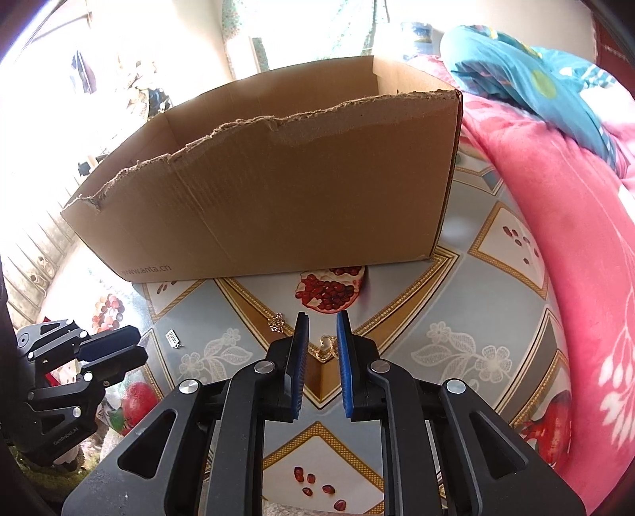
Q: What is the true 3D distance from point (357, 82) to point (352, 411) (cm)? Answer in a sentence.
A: A straight line from point (357, 82) to point (352, 411) would be 29.6 cm long.
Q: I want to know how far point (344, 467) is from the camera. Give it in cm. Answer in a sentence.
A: Point (344, 467) has a depth from the camera of 9.8 cm.
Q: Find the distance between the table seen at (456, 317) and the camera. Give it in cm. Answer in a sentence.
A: The camera sees the table seen at (456, 317) at a depth of 13.8 cm.
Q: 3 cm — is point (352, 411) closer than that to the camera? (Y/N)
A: N.
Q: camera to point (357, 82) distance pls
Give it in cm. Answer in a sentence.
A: The distance between the camera and point (357, 82) comes out to 22.2 cm.
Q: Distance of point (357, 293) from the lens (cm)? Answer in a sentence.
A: Along the camera's viewing axis, point (357, 293) is 16.2 cm out.
